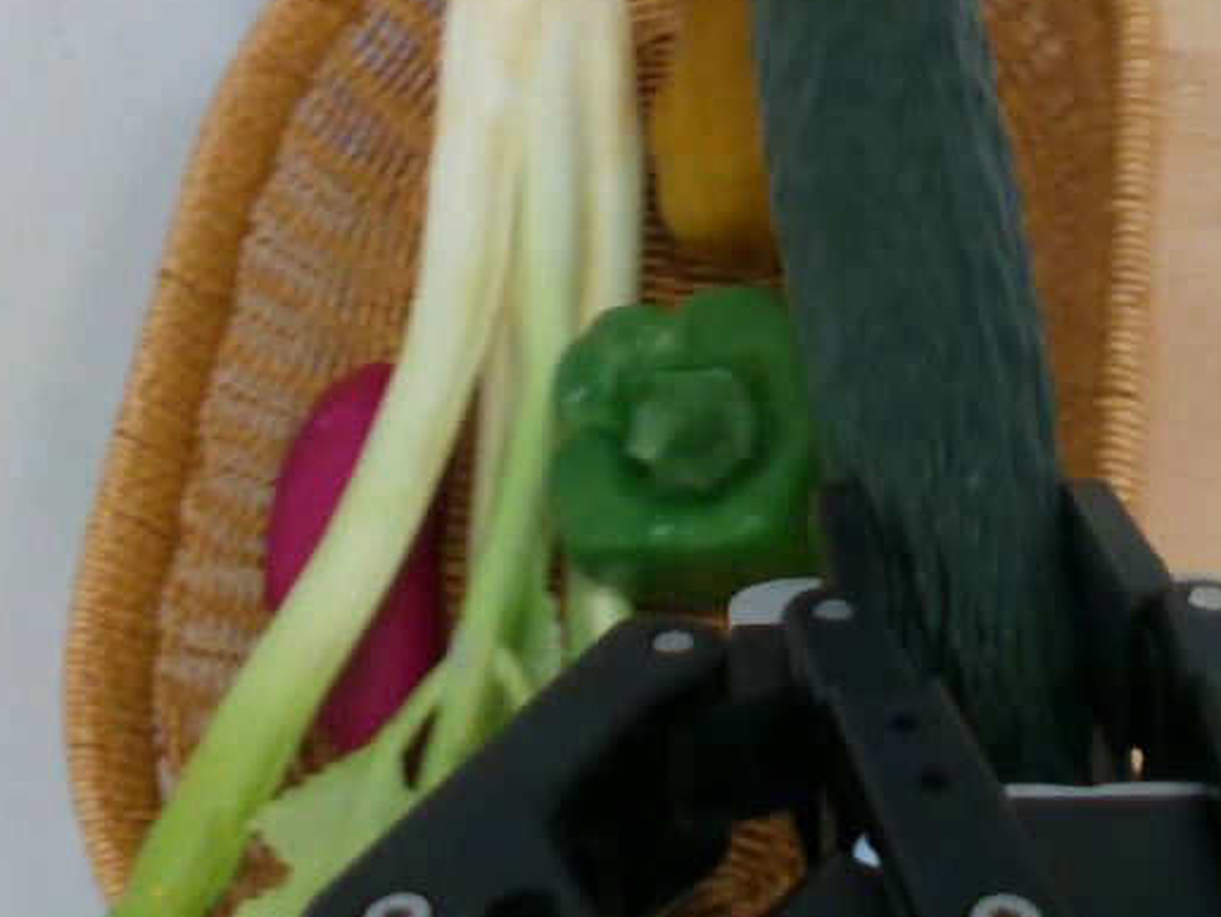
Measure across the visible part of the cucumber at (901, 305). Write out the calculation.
True size: about 3.2 cm
Endpoints: (797, 322), (1031, 284)
Apparent size = sqrt((1031 - 797)^2 + (322 - 284)^2) = 237 px
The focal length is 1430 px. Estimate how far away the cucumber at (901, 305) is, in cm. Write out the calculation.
Distance = focal length * true size / apparent size = 1430 * 3.2 / 237 = 19.3 cm
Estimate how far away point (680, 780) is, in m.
0.14
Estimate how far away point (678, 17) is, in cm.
45.1
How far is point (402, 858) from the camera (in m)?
0.11
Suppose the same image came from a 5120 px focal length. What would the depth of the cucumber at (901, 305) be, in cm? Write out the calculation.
Distance = focal length * true size / apparent size = 5120 * 3.2 / 237 = 69.1 cm
